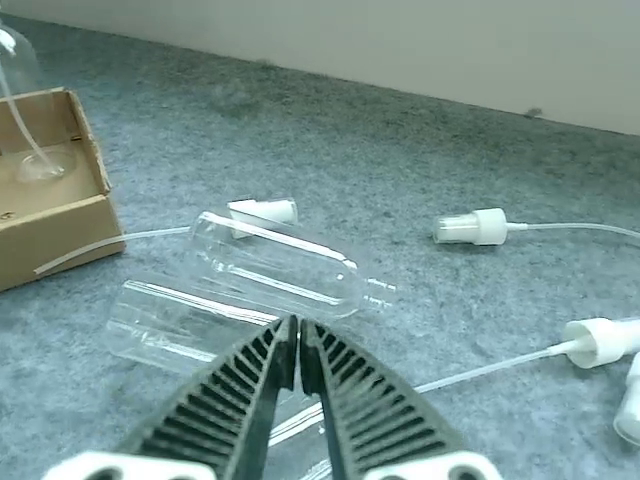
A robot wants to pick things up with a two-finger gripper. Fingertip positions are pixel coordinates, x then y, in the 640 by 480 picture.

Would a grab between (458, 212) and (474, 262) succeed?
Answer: Yes

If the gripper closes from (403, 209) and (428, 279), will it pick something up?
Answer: No

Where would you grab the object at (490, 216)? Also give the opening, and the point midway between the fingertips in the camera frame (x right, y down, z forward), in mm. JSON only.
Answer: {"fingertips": [[455, 205], [493, 272]], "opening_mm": 62, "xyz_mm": [88, -3, 282]}

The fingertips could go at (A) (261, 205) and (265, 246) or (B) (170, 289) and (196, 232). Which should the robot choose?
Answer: A

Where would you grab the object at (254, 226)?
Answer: [[190, 233], [308, 216]]

